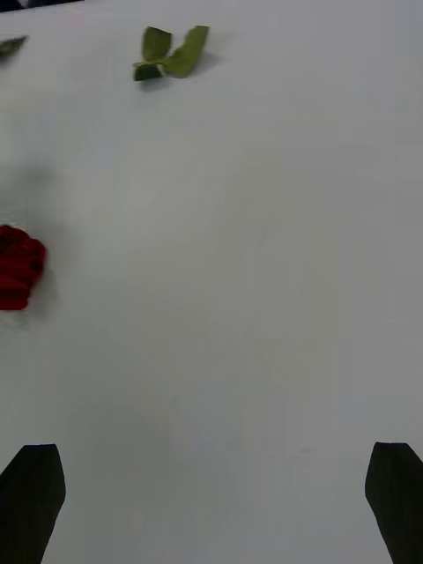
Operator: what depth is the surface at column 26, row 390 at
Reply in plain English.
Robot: 360 millimetres, roughly.
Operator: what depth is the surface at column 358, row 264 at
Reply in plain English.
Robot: 249 millimetres, roughly.
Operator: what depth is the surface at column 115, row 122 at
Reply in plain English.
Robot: 402 millimetres, roughly.
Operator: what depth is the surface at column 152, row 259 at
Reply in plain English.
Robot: 330 millimetres, roughly.
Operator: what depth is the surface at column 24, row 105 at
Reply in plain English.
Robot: 499 millimetres, roughly.
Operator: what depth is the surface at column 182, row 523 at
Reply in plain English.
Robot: 259 millimetres, roughly.
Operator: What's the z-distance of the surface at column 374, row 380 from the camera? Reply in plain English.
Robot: The depth is 228 millimetres.
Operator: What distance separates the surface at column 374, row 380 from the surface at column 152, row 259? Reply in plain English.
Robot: Around 211 millimetres.
